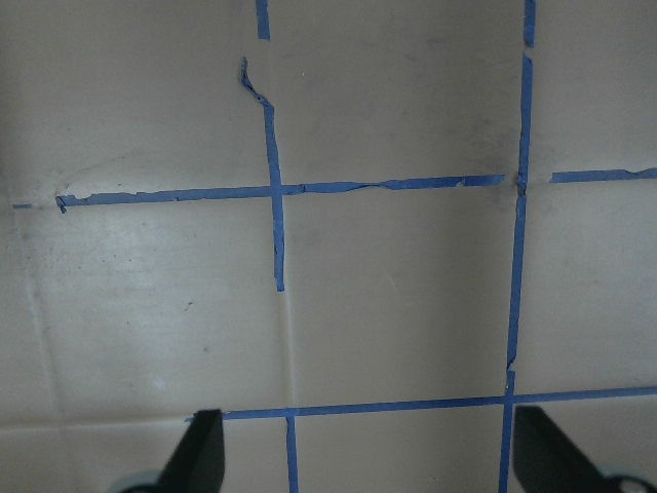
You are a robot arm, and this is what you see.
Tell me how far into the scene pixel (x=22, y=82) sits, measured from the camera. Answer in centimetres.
42
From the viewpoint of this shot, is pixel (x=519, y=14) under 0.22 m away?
nope
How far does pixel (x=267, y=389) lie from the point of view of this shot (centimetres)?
50
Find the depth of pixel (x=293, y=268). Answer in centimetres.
47
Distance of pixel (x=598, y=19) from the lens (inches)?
17
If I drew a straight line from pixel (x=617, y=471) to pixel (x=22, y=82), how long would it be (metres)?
0.74
